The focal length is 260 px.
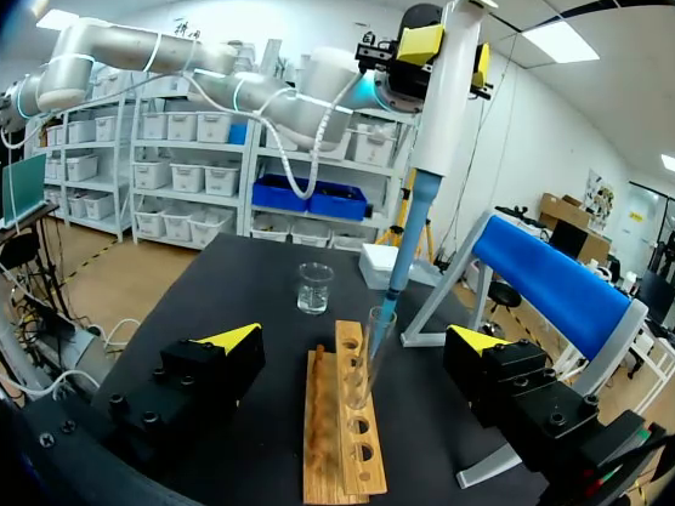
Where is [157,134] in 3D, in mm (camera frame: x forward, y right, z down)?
(1591, -1547, -962)

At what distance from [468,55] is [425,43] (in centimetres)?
2.8

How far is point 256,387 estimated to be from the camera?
1.020ft

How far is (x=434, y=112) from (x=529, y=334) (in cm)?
240.5

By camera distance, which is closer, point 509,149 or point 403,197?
point 403,197

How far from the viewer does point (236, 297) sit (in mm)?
486

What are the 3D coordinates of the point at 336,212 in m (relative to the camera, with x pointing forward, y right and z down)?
(1.860, -0.006, -0.293)

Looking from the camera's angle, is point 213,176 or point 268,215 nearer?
point 213,176

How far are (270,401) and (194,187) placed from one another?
200.2 cm

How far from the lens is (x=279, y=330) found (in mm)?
431

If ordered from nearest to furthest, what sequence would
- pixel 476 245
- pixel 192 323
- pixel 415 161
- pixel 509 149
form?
pixel 415 161 → pixel 476 245 → pixel 192 323 → pixel 509 149

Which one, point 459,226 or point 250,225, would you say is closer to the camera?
point 250,225

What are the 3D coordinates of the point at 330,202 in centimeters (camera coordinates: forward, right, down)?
(181.4, -5.0, -36.5)

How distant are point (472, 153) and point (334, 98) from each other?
8.176 ft

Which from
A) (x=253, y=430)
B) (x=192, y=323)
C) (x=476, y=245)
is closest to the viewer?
(x=253, y=430)

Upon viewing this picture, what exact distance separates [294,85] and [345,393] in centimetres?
210.5

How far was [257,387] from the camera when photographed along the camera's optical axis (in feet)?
1.025

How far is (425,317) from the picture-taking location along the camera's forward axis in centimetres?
41.8

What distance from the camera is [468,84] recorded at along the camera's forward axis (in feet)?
0.348

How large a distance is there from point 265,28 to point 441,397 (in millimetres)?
2812

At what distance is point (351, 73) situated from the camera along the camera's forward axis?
1.032 feet

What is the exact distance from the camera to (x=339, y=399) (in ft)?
0.767

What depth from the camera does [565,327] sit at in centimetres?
17.2
